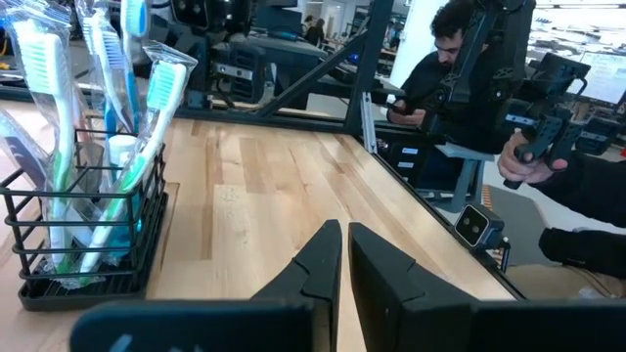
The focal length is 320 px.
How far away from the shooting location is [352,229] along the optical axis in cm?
10.1

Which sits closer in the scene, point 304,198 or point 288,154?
point 304,198

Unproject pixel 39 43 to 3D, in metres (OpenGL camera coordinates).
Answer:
(-0.149, 0.074, -0.170)

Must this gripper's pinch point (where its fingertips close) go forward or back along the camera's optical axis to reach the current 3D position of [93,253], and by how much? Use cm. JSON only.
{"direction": "forward", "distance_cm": 12.6}

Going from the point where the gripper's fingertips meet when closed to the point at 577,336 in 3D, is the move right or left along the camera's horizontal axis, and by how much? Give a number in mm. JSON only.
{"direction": "right", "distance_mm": 20}

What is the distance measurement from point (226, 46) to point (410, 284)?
0.377m

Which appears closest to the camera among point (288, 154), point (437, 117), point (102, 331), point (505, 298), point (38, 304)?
point (102, 331)

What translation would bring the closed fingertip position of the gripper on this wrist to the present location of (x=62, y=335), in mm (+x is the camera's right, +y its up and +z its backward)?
(-197, -96, -122)

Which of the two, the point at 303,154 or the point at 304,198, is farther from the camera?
the point at 303,154

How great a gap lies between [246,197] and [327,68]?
0.381m

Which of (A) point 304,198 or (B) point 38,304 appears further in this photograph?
(A) point 304,198

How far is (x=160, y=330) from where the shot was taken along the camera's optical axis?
36 mm

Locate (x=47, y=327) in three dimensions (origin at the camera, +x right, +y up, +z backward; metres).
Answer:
(-0.202, -0.111, -0.236)

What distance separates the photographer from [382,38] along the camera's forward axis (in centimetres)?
67.7

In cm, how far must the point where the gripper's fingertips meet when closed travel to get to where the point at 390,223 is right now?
36.1

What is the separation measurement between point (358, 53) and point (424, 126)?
0.982 feet

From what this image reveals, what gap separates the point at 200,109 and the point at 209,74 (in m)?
0.352

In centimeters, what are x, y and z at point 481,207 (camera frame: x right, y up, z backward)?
(22.2, -3.8, -42.2)

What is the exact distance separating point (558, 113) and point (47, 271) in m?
0.537

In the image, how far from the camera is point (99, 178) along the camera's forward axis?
0.821ft

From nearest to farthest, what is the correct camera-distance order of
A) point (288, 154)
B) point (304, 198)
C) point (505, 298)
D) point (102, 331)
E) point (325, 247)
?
point (102, 331)
point (325, 247)
point (505, 298)
point (304, 198)
point (288, 154)

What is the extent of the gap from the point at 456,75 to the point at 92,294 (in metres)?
0.808

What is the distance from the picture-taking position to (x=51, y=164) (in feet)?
0.671

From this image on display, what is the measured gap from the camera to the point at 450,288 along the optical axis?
63mm

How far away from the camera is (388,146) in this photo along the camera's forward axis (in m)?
0.842

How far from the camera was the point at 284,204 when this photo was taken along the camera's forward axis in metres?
0.449

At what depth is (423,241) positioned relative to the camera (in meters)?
0.427
